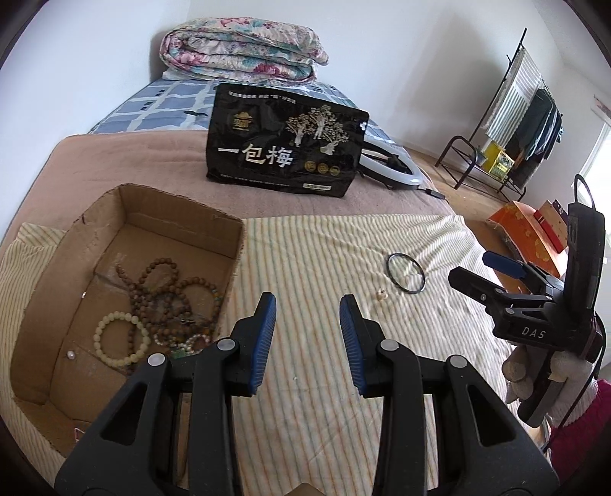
(1) What's the depth to the box at x=183, y=214? (in mm)
Solution: 220 mm
(2) I need to know if the spot at x=199, y=155 is closer than 210 mm to the camera.
Solution: no
(3) Does this frame include the beads?
Solution: yes
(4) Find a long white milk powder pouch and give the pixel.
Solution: can't see any long white milk powder pouch
(5) Give a pixel on a striped cloth, and its distance along the optical axis in mm.
Solution: x=325, y=382, 196 mm
